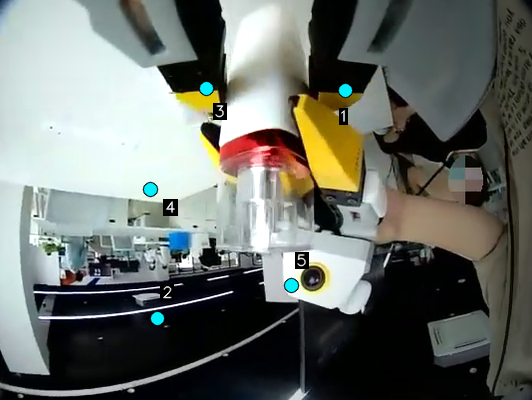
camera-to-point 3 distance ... 7.9 cm.
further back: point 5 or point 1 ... Point 5.
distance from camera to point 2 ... 349.3 cm.
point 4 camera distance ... 85.1 cm.
